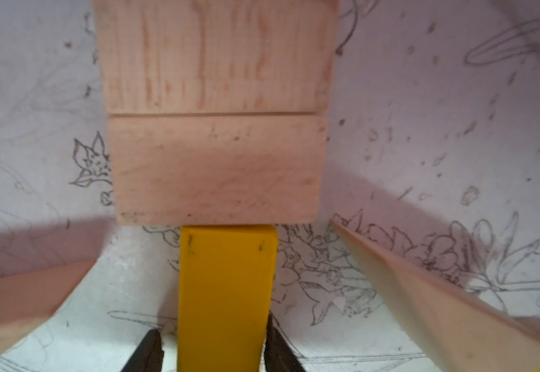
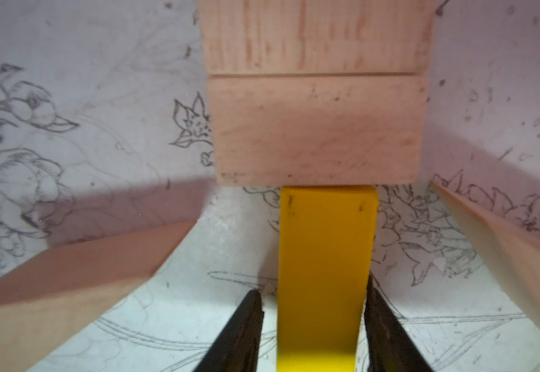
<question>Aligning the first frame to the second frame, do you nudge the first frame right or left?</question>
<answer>right</answer>
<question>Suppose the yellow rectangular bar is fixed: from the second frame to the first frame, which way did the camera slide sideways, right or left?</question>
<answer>right</answer>
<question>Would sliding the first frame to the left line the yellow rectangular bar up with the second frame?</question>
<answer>no</answer>
